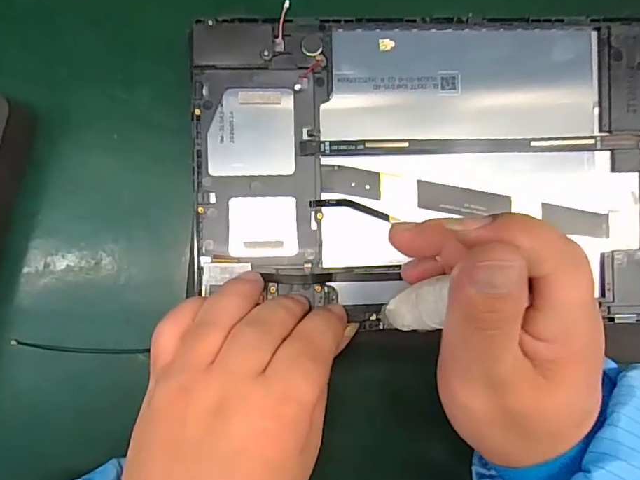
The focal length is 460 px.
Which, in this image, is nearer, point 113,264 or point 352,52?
point 352,52

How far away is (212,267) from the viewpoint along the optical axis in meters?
0.22

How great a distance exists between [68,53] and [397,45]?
16.7 centimetres

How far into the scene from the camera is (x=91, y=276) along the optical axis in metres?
0.25

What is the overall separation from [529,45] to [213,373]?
8.31 inches

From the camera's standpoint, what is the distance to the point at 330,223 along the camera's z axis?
229 mm

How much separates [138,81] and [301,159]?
10.1 centimetres

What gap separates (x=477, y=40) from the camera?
228 millimetres

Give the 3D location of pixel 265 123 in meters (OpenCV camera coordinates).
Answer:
(-0.025, -0.055, 0.230)

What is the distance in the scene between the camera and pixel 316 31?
0.751 feet

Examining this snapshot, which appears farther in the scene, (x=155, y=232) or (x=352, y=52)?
(x=155, y=232)

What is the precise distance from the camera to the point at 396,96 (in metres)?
0.23

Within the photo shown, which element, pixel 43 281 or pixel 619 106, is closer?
pixel 619 106

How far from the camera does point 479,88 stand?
0.23 m

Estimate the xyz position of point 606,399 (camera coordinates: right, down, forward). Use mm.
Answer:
(109, 60, 165)

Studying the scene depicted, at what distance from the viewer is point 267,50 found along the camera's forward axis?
0.750 ft

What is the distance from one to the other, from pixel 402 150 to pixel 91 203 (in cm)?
16.3

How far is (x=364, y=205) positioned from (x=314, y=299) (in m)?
0.05

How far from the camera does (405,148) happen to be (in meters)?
0.23

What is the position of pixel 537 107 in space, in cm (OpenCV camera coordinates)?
(10.8, -6.5, 22.6)

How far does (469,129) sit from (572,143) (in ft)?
0.17
